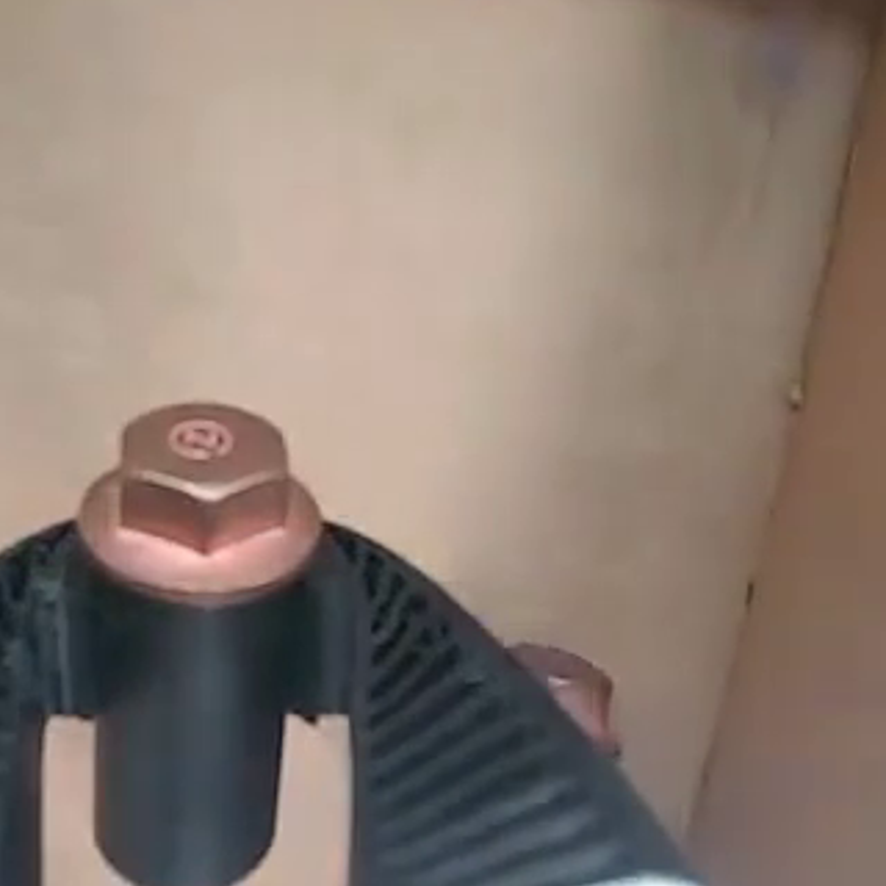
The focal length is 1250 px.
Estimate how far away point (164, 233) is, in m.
0.177
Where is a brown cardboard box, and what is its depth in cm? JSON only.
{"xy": [654, 120], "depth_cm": 17.6}
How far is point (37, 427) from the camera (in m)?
0.175
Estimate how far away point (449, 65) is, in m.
0.178
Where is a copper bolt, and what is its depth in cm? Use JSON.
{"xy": [200, 516], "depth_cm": 10.6}
